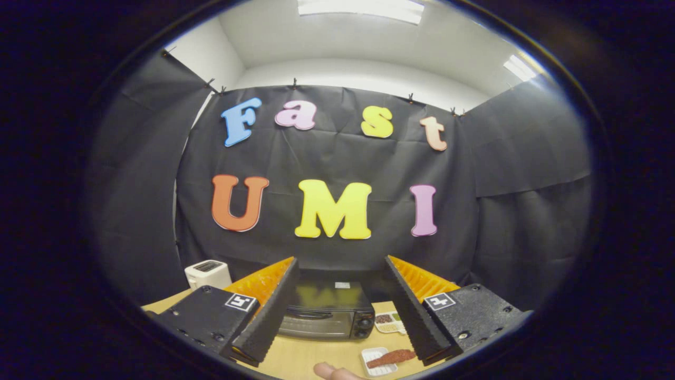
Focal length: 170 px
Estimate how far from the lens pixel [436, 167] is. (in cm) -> 83.2
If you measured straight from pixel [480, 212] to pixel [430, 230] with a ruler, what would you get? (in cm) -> 38.6
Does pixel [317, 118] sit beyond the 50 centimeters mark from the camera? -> Yep.
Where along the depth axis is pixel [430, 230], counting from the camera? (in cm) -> 76.1
